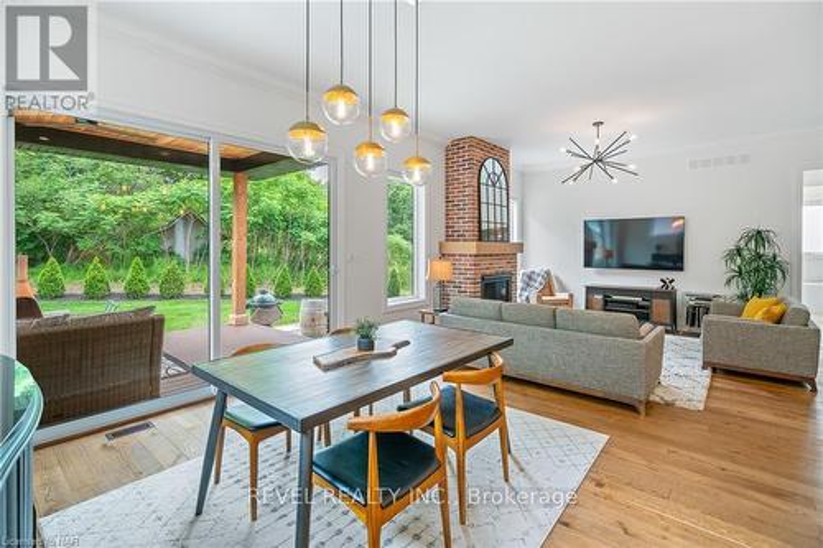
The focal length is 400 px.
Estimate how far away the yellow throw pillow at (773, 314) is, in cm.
385.5
